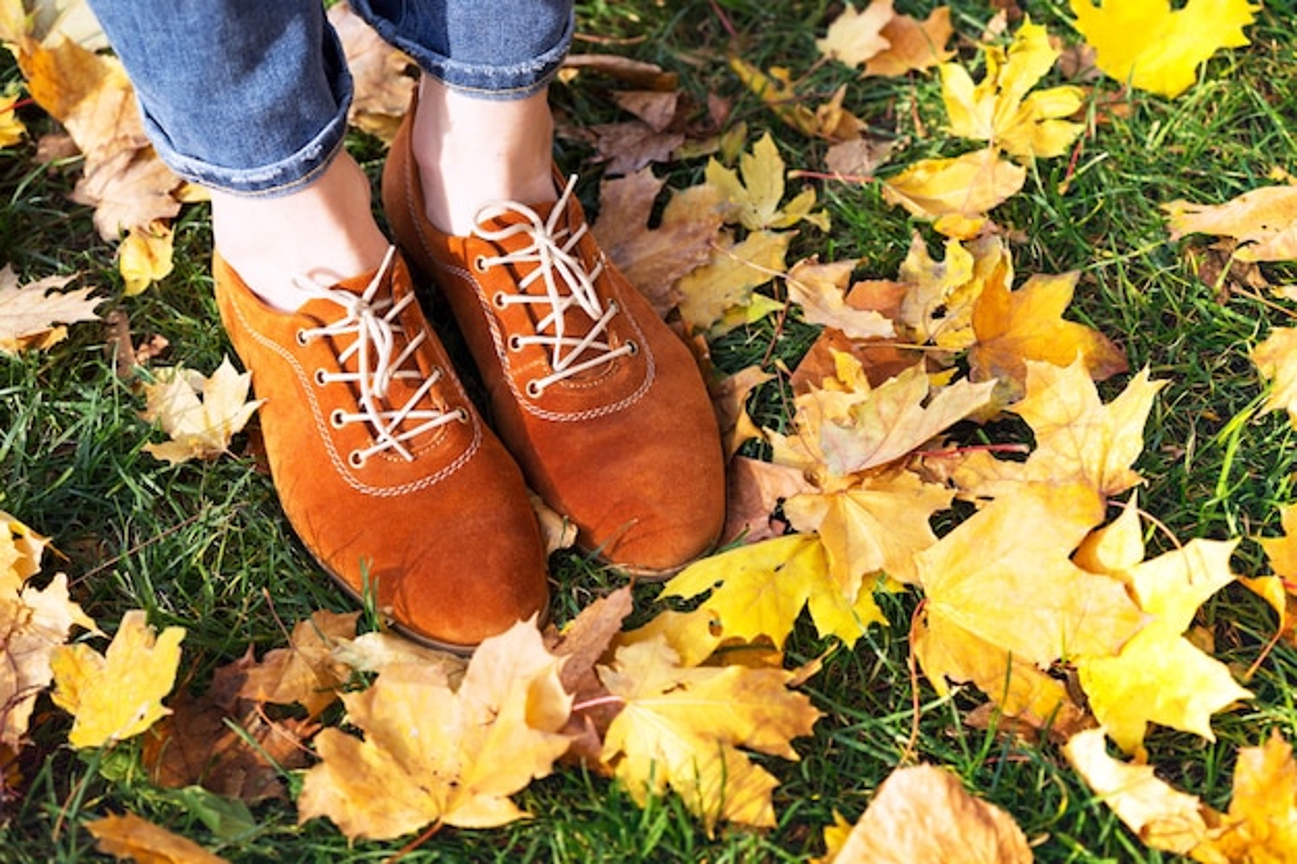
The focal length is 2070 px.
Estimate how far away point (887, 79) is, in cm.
115.7
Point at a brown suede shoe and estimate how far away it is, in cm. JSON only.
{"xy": [574, 373], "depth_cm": 93.6}
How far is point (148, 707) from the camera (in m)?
0.845
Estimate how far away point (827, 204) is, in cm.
109.1
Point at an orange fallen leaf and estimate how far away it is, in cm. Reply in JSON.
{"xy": [442, 742], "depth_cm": 82.8}
